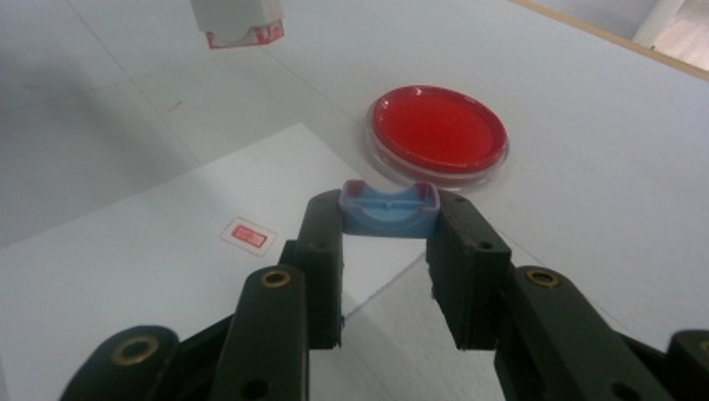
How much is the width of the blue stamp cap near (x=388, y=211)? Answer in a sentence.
From the image, the width of the blue stamp cap near (x=388, y=211) is estimated at 1.1 cm.
